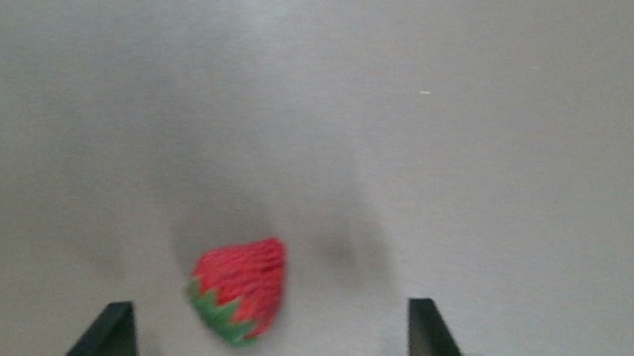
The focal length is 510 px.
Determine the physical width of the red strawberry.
3.0 cm
